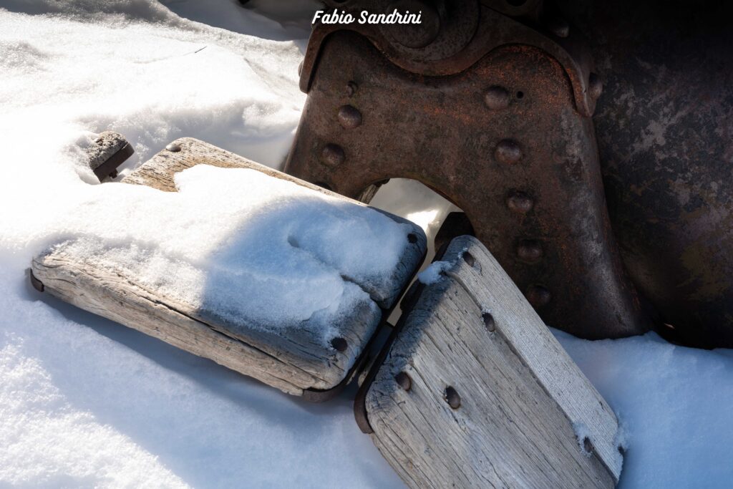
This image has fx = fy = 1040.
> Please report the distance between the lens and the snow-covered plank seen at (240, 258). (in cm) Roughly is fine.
Roughly 94 centimetres
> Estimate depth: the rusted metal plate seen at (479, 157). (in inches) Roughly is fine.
Roughly 45 inches
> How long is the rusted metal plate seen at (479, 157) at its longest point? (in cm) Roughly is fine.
Roughly 49 centimetres
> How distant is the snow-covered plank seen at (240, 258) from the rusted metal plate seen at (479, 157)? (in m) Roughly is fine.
Roughly 0.33 metres
